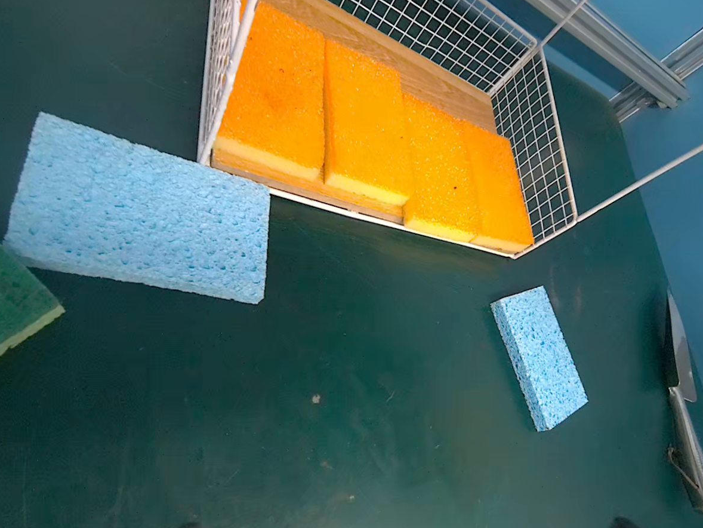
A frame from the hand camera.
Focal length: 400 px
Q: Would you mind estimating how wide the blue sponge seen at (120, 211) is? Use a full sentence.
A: The physical width of the blue sponge seen at (120, 211) comes out to 7.2 centimetres.
